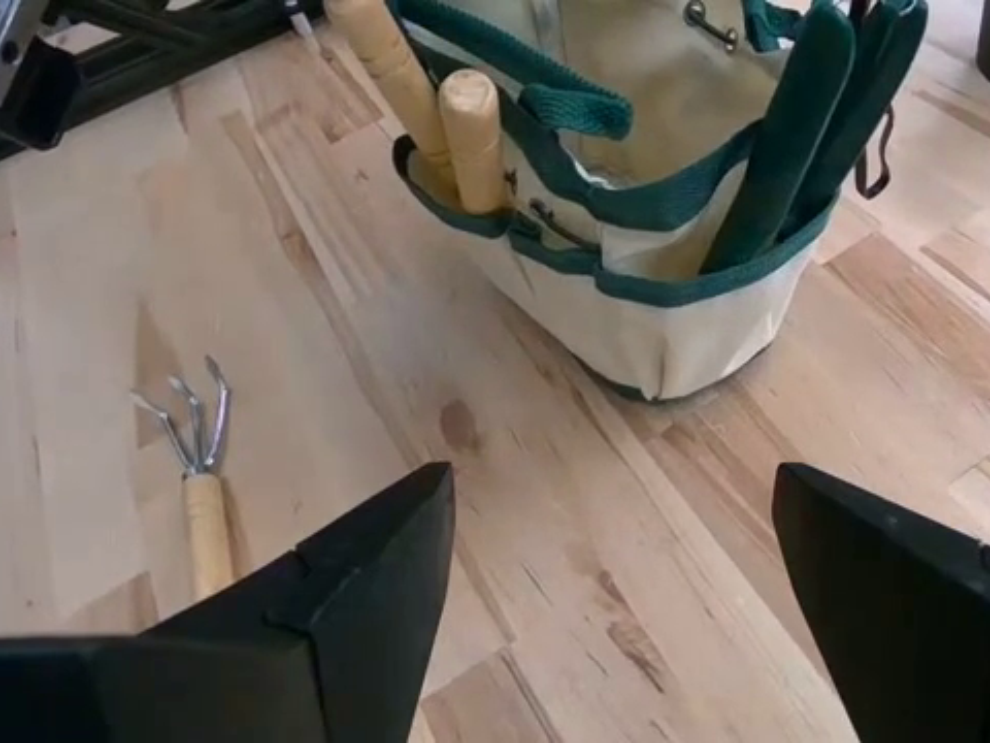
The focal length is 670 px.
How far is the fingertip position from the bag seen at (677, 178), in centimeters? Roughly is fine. Approximately 12 cm.
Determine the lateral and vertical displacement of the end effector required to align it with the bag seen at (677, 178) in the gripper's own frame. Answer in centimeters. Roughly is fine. 2 cm right, 4 cm up.
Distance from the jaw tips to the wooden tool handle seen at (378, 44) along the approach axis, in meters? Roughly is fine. Approximately 0.11 m.
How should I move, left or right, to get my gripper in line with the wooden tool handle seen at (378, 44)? Left.
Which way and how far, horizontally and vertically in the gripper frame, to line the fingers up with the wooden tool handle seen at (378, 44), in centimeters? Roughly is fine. 6 cm left, 8 cm up.
